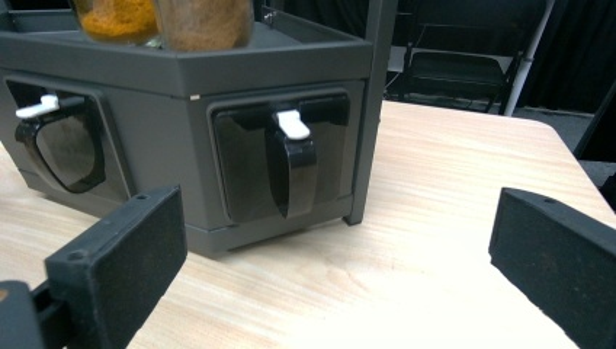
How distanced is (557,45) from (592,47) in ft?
0.580

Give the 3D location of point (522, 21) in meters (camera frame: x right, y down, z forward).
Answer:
(0.847, -0.607, 1.238)

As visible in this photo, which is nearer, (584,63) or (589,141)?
(589,141)

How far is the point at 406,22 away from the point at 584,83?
121.7 cm

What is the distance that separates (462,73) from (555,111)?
1.200 m

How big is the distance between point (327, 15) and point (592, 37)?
1604 millimetres

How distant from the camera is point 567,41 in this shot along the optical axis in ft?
6.274

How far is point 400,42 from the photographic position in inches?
77.30

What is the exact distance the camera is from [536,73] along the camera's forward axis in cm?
204.5

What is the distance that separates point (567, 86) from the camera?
202.6 cm

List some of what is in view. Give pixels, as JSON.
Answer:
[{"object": "corner lever", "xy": [291, 170]}]

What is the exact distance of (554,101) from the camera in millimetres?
2093

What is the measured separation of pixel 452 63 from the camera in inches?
61.85

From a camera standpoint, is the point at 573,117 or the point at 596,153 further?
the point at 573,117

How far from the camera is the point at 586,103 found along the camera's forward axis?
2044 mm

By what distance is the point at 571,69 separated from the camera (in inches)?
77.73

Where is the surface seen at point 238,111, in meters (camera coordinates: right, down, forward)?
(-0.038, -0.035, 0.176)
